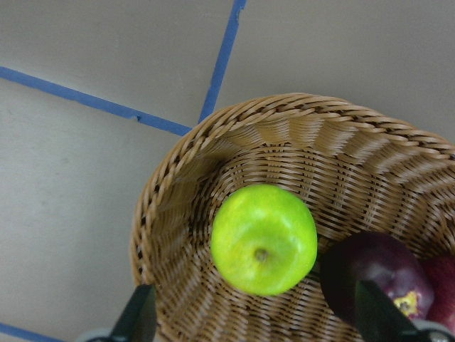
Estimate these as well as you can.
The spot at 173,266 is four centimetres above the table.
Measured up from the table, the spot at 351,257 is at six centimetres.
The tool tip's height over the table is fifteen centimetres.
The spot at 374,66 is zero centimetres above the table.
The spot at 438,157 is seven centimetres above the table.
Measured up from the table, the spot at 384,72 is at zero centimetres.
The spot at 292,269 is eight centimetres above the table.
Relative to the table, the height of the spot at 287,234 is eight centimetres.
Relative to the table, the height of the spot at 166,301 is six centimetres.
